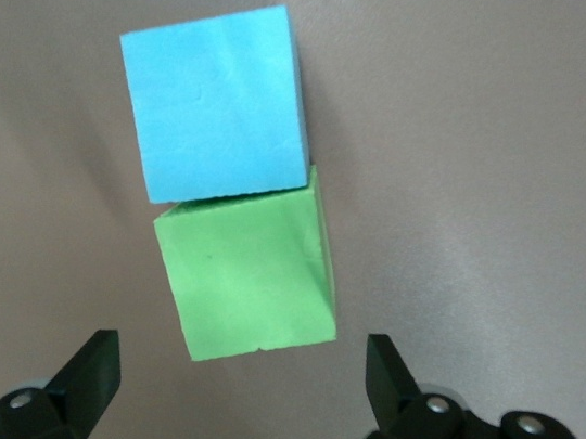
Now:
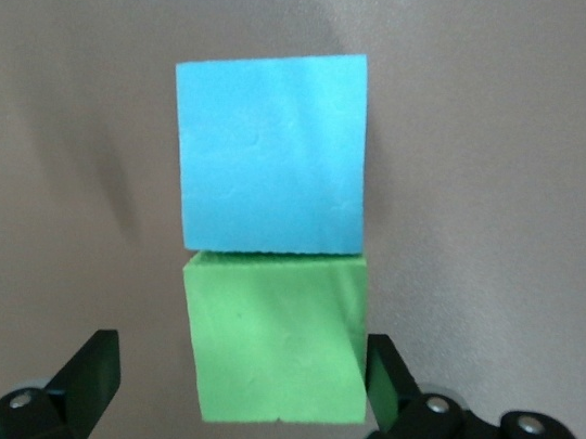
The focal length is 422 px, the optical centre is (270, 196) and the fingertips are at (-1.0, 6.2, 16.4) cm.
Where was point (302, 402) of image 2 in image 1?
[277, 329]
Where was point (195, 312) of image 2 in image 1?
[170, 260]
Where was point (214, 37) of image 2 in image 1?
[162, 15]
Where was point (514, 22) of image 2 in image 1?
out of view
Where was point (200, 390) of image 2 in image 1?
[185, 334]
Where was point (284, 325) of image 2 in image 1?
[250, 260]
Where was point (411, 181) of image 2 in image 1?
[359, 126]
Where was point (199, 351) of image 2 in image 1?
[179, 296]
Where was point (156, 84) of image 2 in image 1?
[115, 65]
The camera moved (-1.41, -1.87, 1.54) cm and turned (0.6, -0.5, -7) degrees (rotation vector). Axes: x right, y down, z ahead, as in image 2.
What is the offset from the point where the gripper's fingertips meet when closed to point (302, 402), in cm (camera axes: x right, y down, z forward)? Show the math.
Match in image 1: (277, 329)
Lens distortion: small
Corrected for the turn = (277, 329) rotated by (-0.6, 0.5, 7) degrees = (264, 334)
Parallax in y = 334 - 402 = -68 px
Pixels from centre = 334 - 196 = 138 px
Depth = (focal length * move down - pixels from centre * move ahead) / parallax = (422 * (-1.87) - 138 * 1.54) / (-68) = (-789.14 - 212.52) / (-68) = -1001.66 / (-68) = 14.7 cm
Right of the camera = (x - centre x) * depth / focal length = (302 - 270) * 14.7 / 422 = 1.1 cm
Down from the camera = (y - centre y) * depth / focal length = (402 - 196) * 14.7 / 422 = 7.2 cm
Offset = (right, down, depth) - fingertips = (1.1, 7.2, 14.7) - (-1.0, 6.2, 16.4) = (2.1, 1.0, -1.7) cm
Between the fingers? maybe
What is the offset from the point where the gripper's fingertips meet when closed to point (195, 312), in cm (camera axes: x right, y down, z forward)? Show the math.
Match in image 1: (170, 260)
Lens distortion: small
Corrected for the turn = (170, 260) rotated by (-0.6, 0.5, 7) degrees = (166, 252)
Parallax in y = 252 - 312 = -60 px
Pixels from centre = 252 - 196 = 56 px
Depth = (focal length * move down - pixels from centre * move ahead) / parallax = (422 * (-1.87) - 56 * 1.54) / (-60) = (-789.14 - 86.24) / (-60) = -875.38 / (-60) = 14.6 cm
Right of the camera = (x - centre x) * depth / focal length = (195 - 270) * 14.6 / 422 = -2.6 cm
Down from the camera = (y - centre y) * depth / focal length = (312 - 196) * 14.6 / 422 = 4.0 cm
Offset = (right, down, depth) - fingertips = (-2.6, 4.0, 14.6) - (-1.0, 6.2, 16.4) = (-1.6, -2.2, -1.8) cm
Between the fingers? no
